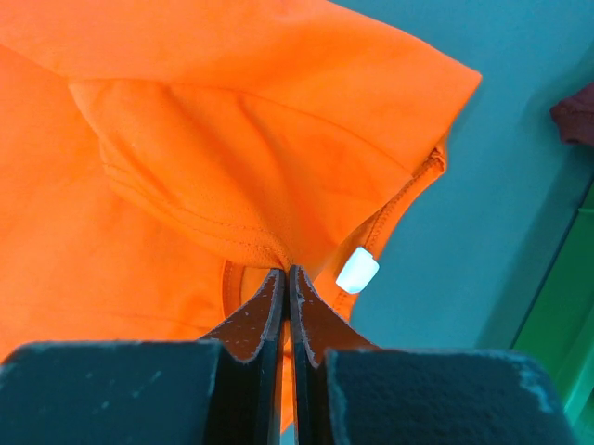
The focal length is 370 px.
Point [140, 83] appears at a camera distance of 0.18 m.
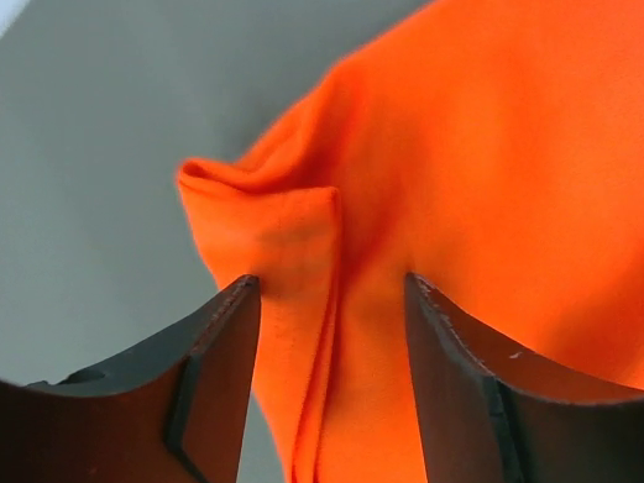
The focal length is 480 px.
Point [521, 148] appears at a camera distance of 0.13 m.
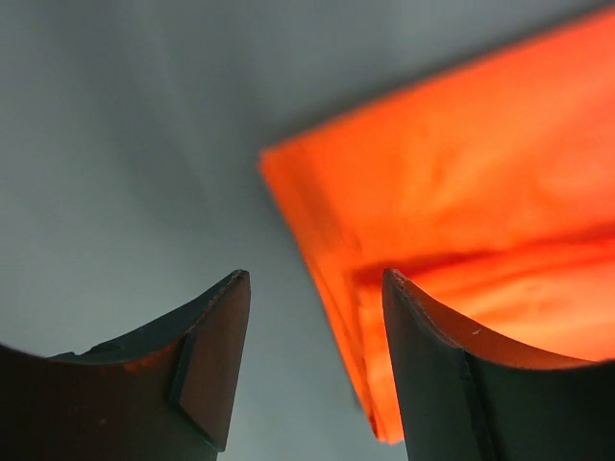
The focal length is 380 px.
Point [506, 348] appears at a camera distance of 0.07 m.
